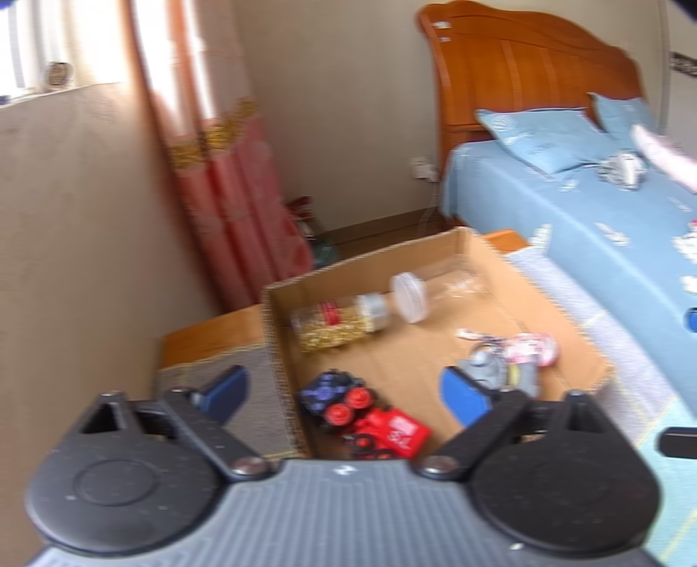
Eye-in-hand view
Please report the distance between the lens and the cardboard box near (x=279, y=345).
291 millimeters.
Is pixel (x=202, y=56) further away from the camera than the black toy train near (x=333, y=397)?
Yes.
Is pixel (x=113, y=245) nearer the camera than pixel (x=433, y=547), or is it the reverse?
Pixel (x=433, y=547).
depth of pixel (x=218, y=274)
673 millimeters.
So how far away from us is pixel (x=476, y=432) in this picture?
71 millimeters.
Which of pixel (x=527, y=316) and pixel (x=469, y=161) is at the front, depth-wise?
Pixel (x=527, y=316).
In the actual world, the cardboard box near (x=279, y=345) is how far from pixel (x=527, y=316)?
250 millimeters.
